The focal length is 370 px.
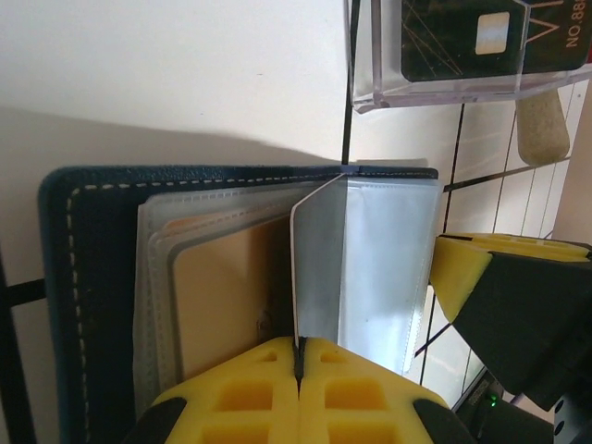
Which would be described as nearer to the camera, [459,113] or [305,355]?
[305,355]

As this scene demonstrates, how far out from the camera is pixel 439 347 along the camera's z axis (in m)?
0.250

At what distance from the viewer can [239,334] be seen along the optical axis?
0.093 m

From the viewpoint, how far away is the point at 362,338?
0.495ft

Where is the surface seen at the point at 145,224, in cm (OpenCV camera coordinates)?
(-3.0, 0.0, 7.3)

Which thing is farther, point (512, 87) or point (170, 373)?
point (512, 87)

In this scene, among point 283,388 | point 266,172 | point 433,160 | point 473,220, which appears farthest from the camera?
point 473,220

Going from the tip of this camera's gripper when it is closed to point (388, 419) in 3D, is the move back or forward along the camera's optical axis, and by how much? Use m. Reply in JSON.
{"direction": "back", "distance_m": 0.036}

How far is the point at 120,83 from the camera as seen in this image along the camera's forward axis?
0.232ft

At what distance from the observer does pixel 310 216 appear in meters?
0.105

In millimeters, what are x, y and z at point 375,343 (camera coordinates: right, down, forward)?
(35, 52, 157)

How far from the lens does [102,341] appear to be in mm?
72

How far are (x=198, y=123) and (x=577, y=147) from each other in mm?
594

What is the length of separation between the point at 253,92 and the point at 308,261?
0.049 m

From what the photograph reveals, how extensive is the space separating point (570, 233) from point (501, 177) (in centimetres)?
36.2

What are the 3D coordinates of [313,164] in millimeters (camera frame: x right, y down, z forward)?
(6, -19, 116)

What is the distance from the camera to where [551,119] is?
0.181 m

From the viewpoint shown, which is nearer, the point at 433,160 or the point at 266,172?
the point at 266,172

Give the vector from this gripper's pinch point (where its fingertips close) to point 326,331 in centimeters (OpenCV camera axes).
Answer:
(0.9, 0.2, 3.0)

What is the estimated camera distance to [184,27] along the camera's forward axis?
0.077 m

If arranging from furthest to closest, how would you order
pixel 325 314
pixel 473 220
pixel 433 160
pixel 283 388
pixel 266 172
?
pixel 473 220, pixel 433 160, pixel 325 314, pixel 266 172, pixel 283 388

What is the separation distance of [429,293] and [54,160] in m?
0.198

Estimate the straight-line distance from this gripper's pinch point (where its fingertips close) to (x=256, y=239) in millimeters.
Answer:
32

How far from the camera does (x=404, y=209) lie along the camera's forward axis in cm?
14.6

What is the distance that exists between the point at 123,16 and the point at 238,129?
3.4 centimetres

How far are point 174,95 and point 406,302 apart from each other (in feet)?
0.423

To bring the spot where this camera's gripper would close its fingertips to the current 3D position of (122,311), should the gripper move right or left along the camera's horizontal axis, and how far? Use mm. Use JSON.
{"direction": "left", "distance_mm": 36}
